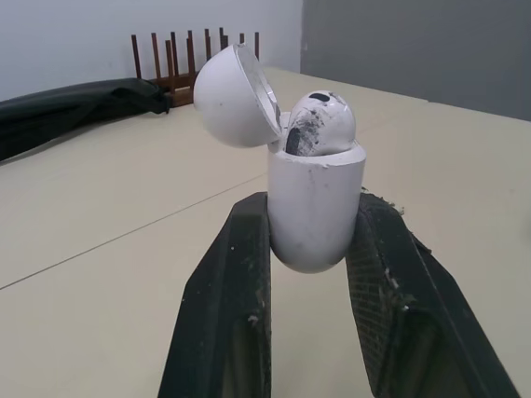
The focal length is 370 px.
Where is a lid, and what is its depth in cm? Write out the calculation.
Position in the image: (235, 102)
Edges: (213, 56), (256, 145)
Size in pixels = √((256 − 213)² + (145 − 56)²) = 99 px
Actual size ≈ 1.9 cm
Depth = focal length × actual size ÷ size in pixels = 370 × 1.9 ÷ 99 = 7.1 cm
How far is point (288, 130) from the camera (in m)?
0.075
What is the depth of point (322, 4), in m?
0.815
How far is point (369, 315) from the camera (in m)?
0.069
